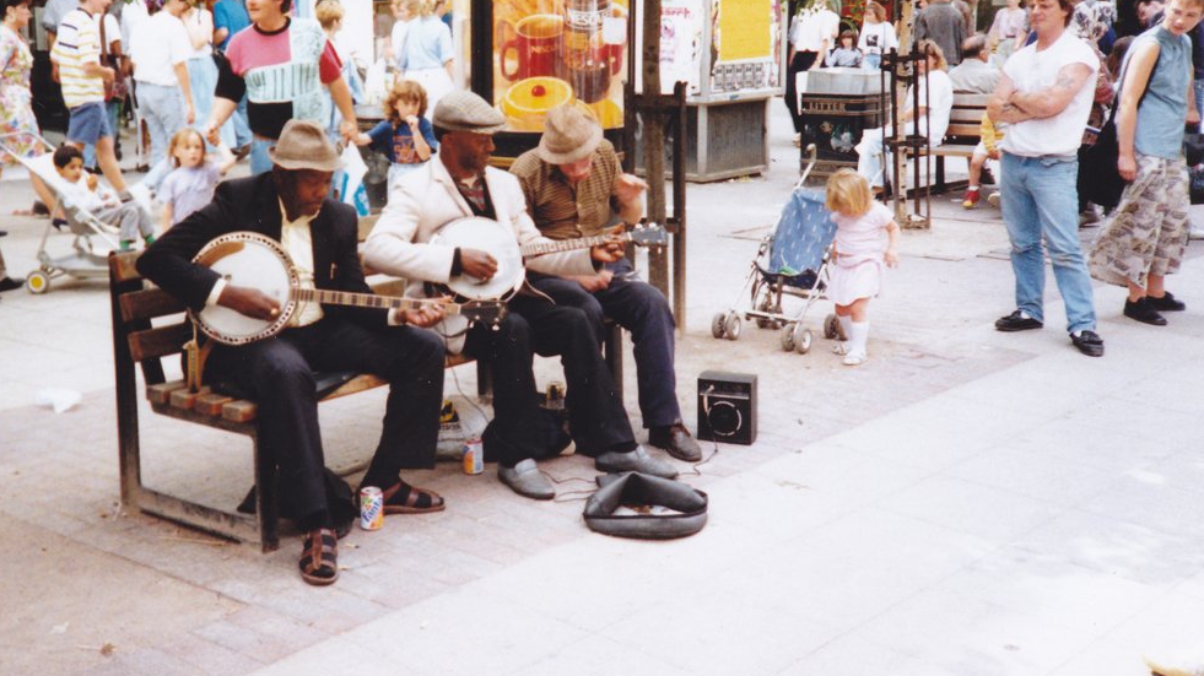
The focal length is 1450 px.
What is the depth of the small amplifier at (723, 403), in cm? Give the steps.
Opposite edges: (727, 371), (727, 444)
Real span ≈ 30.2 cm
Span in pixels = 444 − 371 = 73 px
Distance = focal length × real span / span in pixels = 1450 × 30.2 / 73 = 599.9 cm
